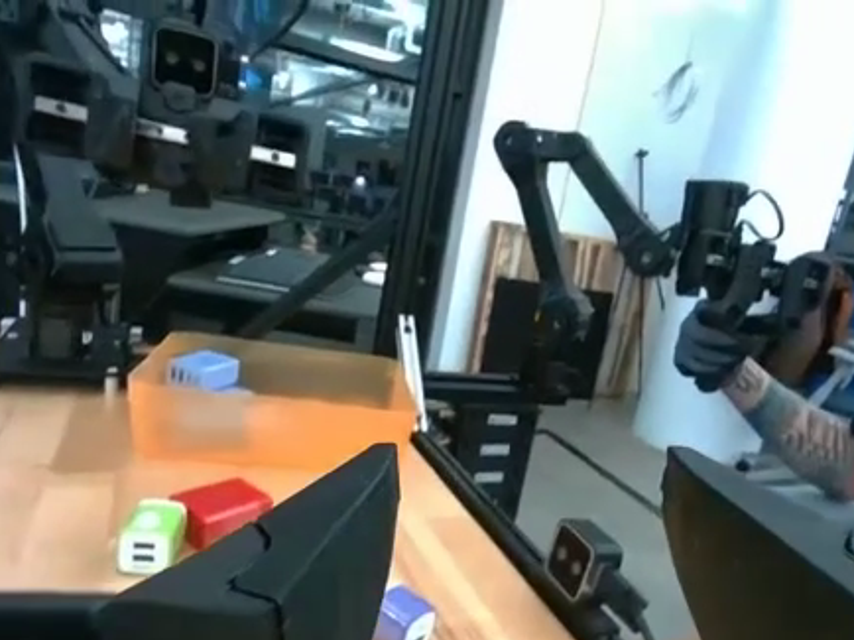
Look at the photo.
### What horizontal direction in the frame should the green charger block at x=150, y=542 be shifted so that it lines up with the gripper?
right

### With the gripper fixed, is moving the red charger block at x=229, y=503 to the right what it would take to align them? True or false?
true

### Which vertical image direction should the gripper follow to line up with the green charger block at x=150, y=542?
down

